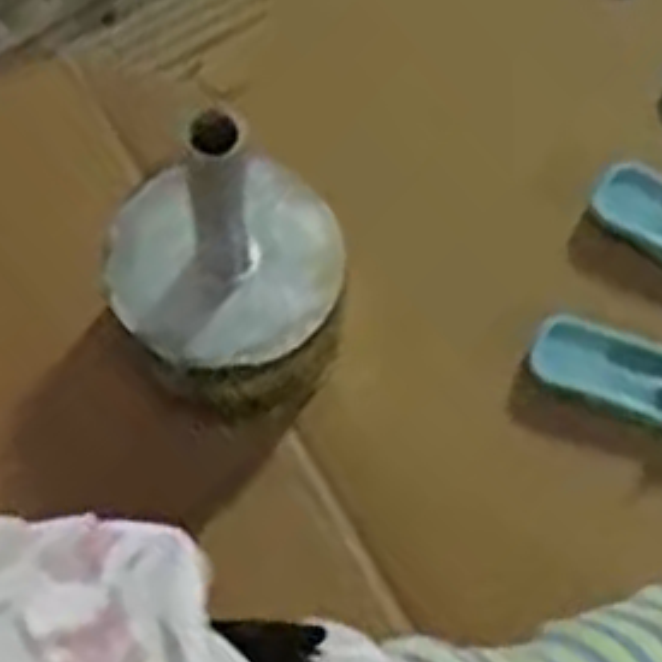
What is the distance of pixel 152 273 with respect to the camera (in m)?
0.404

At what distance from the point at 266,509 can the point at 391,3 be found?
16.3cm

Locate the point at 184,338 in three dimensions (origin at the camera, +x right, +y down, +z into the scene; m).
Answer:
(-0.038, 0.002, 0.407)

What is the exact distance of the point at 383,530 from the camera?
0.430 meters

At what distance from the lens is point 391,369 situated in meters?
0.436

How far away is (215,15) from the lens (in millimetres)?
484

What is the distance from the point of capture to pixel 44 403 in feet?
1.462

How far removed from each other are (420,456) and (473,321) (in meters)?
0.041

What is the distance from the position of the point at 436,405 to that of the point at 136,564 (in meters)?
0.168

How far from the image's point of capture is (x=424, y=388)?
0.435 meters

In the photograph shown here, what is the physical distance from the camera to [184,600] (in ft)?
0.925

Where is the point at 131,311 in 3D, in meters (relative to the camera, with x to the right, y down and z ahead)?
(-0.052, -0.005, 0.404)

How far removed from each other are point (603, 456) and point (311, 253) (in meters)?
0.102

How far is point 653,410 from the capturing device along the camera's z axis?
0.423m

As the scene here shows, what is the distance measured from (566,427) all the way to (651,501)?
0.031m

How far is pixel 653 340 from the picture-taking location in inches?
17.16

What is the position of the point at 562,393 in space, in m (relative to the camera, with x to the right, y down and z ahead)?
(0.065, 0.017, 0.432)
